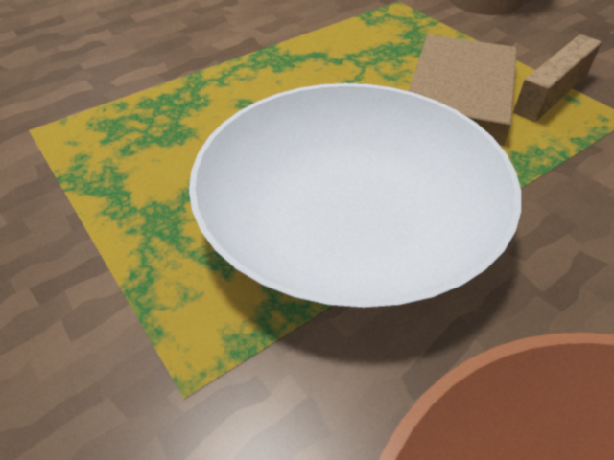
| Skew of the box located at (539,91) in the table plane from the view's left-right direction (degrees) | 46 |
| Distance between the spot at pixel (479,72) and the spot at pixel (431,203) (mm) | 131 |
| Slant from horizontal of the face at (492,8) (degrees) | 87 |
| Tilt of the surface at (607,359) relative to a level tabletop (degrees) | 52 |
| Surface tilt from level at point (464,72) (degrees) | 0 |
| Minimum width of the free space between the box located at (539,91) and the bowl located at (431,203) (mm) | 71 |
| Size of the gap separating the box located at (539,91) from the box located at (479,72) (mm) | 4 |
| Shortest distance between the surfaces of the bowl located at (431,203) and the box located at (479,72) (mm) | 14 |
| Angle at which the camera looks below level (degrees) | 47 |
